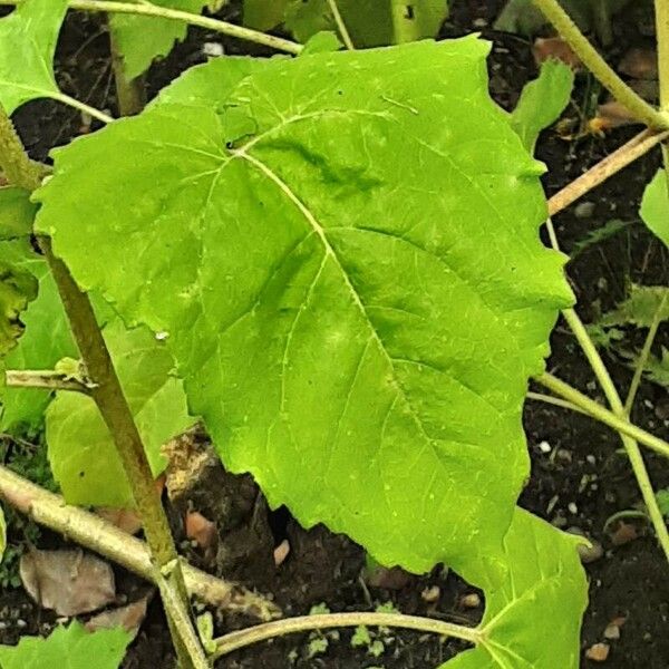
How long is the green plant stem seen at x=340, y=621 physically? 114 mm.
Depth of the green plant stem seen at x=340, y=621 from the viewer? 833 mm.
